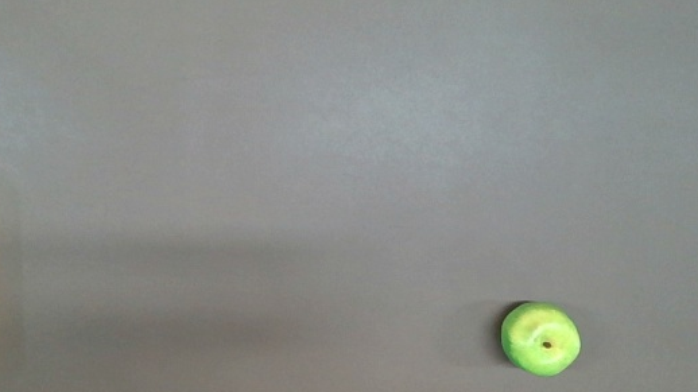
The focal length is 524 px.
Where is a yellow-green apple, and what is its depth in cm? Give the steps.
Pixel: (539, 338)
Edges: (511, 310), (568, 367)
Apparent span = √((568 − 511)² + (367 − 310)²) = 81 px
True span ≈ 8.4 cm
Depth = focal length × true span / apparent span = 524 × 8.4 / 81 = 54.3 cm
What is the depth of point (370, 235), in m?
0.60
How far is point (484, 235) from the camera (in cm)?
59.9
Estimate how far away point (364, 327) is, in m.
0.62
